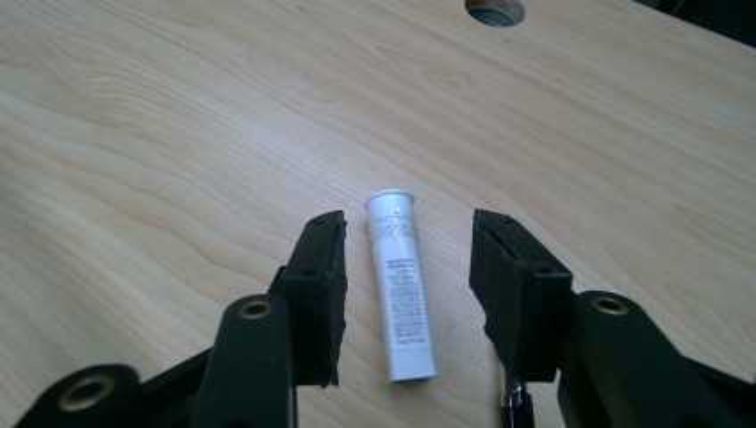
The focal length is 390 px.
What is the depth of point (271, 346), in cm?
6.0
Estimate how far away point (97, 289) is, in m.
0.19
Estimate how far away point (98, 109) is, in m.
0.24
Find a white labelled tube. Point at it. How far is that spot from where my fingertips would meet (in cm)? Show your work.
Where the fingertips would meet: pixel (408, 236), depth: about 11.2 cm
White labelled tube: pixel (403, 286), depth: about 17.5 cm
Forward = object depth - fingertip depth = 17.5 - 11.2 = 6.3 cm
Right of the fingertips: about 0.3 cm
Down from the fingertips: about 2.6 cm
Straight-line distance = sqrt(forward^2 + right^2 + down^2) = sqrt(6.3^2 + 0.3^2 + 2.6^2) = 6.8 cm
